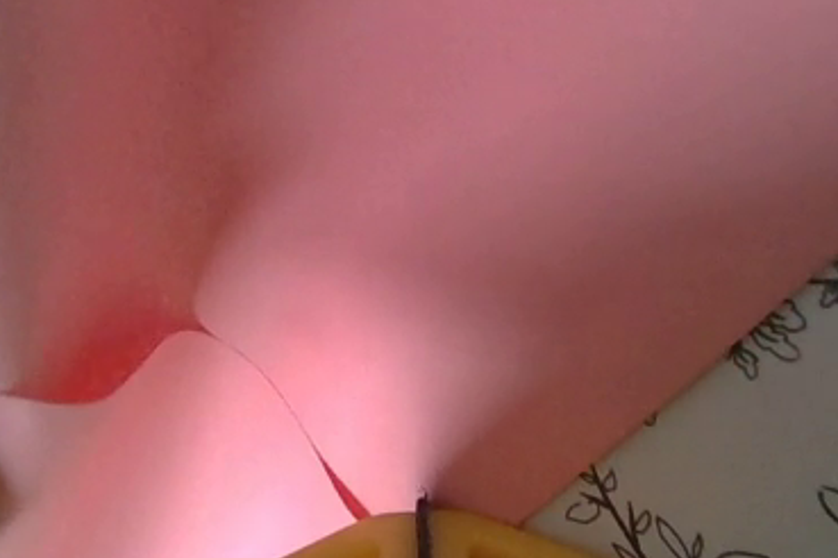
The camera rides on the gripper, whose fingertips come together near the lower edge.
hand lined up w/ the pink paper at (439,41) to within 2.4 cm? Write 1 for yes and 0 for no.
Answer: 0
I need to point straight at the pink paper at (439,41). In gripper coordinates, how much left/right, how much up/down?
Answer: 0.1 cm right and 5.3 cm up
